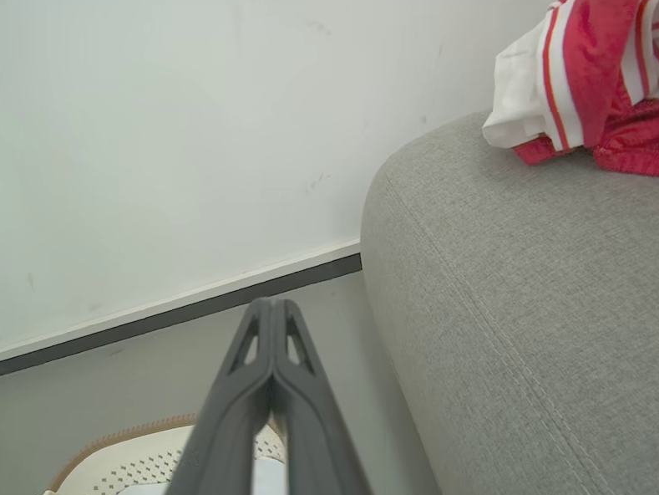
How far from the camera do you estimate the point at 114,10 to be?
0.529 metres

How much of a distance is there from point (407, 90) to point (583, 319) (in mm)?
524

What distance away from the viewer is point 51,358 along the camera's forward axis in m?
0.813

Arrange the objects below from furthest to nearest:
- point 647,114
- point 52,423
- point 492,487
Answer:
point 52,423, point 647,114, point 492,487

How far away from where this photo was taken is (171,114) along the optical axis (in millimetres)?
612

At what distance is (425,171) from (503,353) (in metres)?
0.201

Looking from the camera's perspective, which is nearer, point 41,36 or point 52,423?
point 41,36

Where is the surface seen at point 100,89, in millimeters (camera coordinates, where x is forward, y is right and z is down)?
(574, -336, -233)

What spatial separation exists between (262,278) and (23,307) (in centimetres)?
49.2

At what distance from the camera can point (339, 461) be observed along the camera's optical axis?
61mm

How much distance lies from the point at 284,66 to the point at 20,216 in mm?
513

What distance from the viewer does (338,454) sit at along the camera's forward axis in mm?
62

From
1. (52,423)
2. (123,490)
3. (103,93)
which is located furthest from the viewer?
(52,423)

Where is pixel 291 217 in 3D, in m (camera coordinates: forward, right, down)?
(0.745, -0.072, -0.054)

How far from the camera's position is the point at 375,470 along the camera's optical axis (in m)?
0.511

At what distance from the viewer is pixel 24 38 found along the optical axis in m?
0.520

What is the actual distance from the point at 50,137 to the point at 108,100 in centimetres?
11.5

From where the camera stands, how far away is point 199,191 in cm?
68.4

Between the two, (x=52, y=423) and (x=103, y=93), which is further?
(x=52, y=423)

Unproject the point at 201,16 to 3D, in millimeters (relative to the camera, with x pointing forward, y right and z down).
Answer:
(555, -175, -314)

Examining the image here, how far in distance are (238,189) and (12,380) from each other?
69.3 cm

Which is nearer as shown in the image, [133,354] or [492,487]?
[492,487]

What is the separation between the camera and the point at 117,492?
1.533 ft
